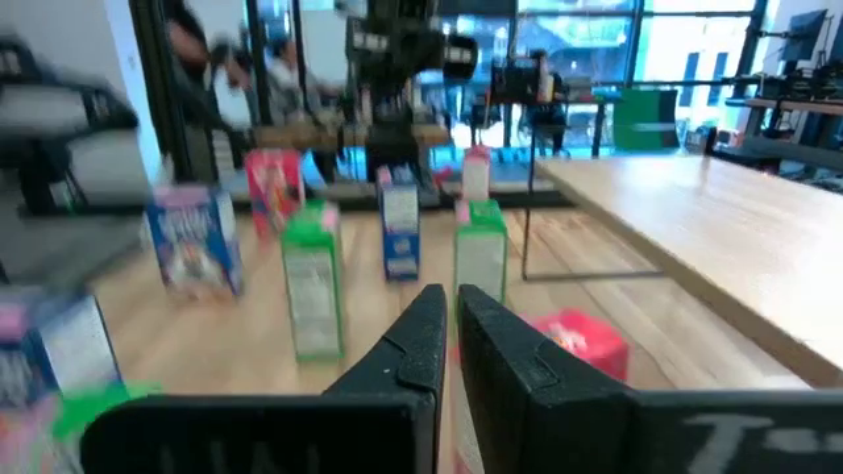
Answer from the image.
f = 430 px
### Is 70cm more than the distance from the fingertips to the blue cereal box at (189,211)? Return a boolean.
true

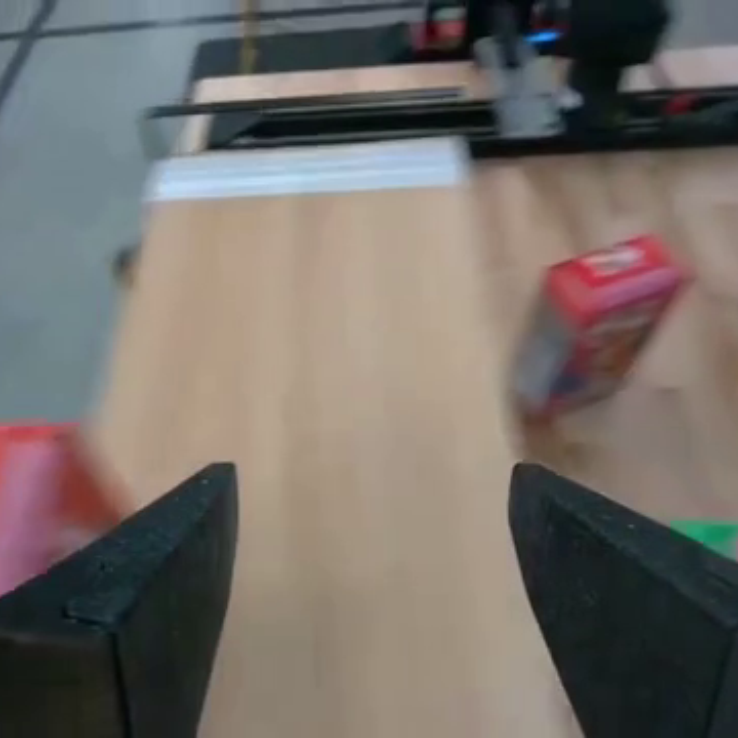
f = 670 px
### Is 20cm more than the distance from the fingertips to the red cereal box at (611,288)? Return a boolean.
false

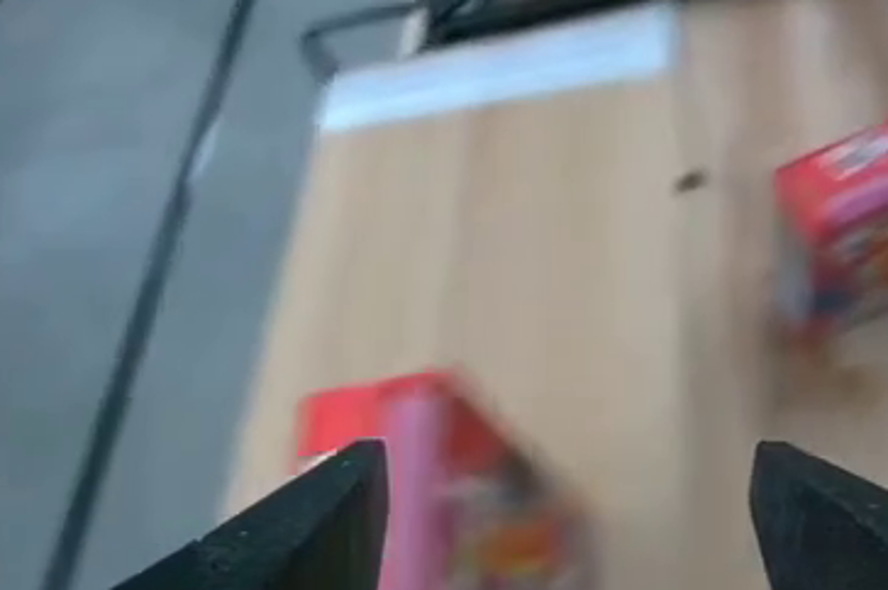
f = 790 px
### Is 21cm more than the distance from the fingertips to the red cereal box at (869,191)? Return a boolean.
false

